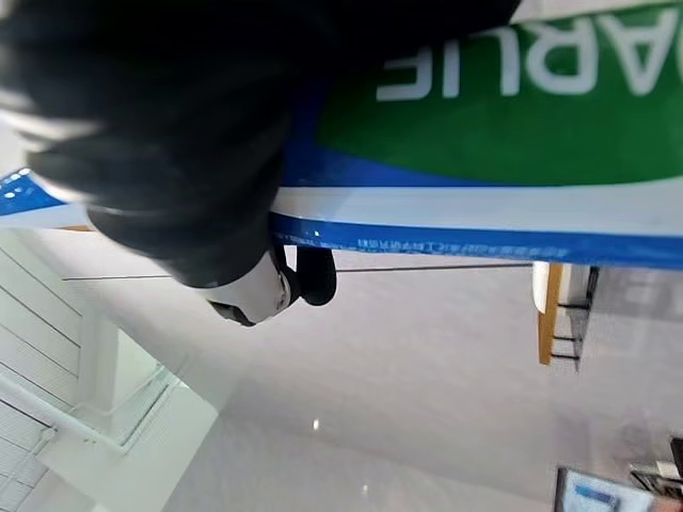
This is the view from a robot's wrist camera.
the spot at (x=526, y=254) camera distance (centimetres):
7.6
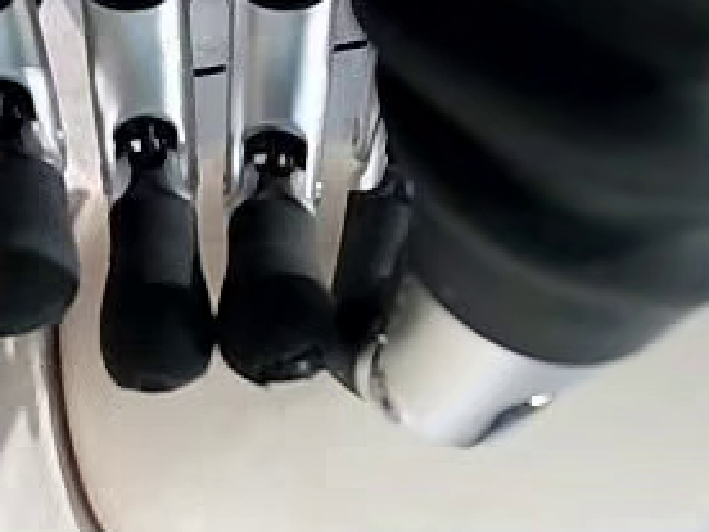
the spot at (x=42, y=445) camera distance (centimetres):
14.7
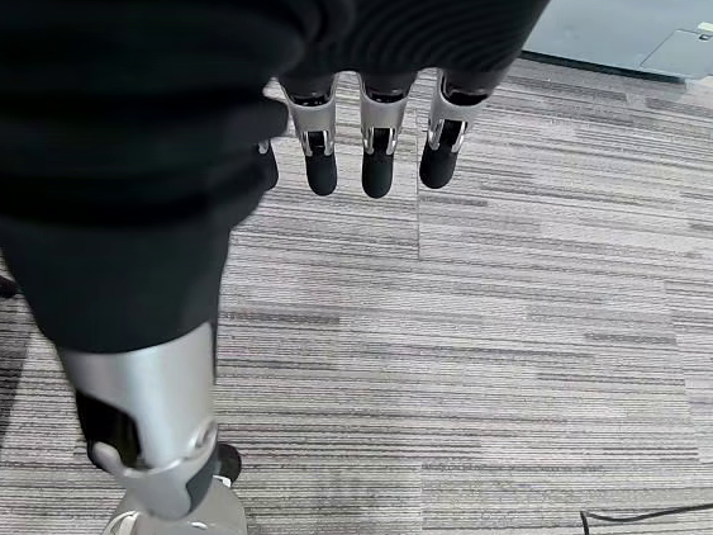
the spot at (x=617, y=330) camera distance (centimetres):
64.8
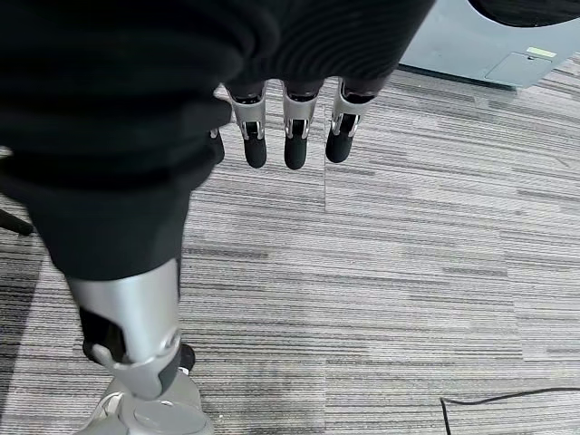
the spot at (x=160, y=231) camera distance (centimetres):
6.4
